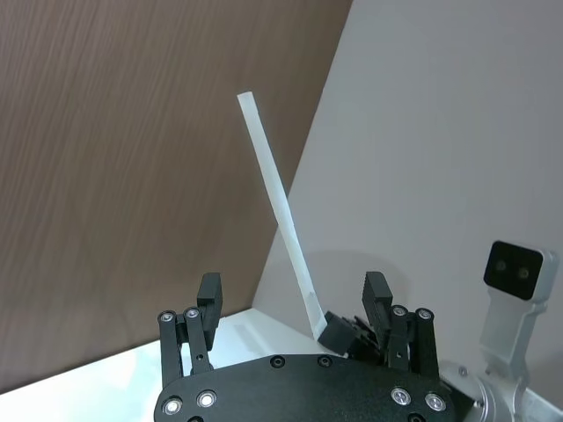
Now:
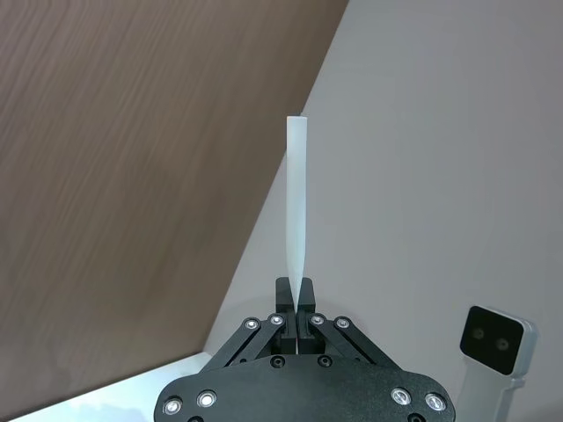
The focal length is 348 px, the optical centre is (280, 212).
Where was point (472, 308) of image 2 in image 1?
[495, 243]
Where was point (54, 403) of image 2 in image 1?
[130, 348]
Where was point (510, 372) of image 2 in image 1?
[530, 297]
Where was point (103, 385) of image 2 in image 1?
hidden
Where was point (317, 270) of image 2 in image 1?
[354, 225]
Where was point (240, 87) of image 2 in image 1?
[265, 50]
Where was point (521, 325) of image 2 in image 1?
[540, 254]
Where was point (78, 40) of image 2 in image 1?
[112, 25]
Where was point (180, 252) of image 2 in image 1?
[223, 215]
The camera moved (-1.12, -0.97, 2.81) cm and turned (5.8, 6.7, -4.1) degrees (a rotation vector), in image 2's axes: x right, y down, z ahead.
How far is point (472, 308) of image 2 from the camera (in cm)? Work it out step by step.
Match in image 1: (495, 243)
Lens distortion: small
With the camera's turn undone = (495, 243) rotated by (-5.8, -6.7, 4.1) degrees = (441, 289)
Disparity in x = 441 - 472 = -31 px
Pixels from centre = 441 - 280 = 161 px
Depth = (focal length × move right - pixels from centre × move ahead) / disparity = (348 × (-1.12) - 161 × 2.81) / (-31) = (-389.76 - 452.41) / (-31) = -842.17 / (-31) = 27.2 cm
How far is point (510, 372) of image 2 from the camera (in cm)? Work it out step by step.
Match in image 1: (530, 297)
Lens distortion: small
With the camera's turn undone = (530, 297) rotated by (-5.8, -6.7, 4.1) degrees = (472, 344)
Disparity in x = 472 - 510 = -38 px
Pixels from centre = 472 - 280 = 192 px
Depth = (focal length × move right - pixels from centre × move ahead) / disparity = (348 × (-1.12) - 192 × 2.81) / (-38) = (-389.76 - 539.52) / (-38) = -929.28 / (-38) = 24.5 cm
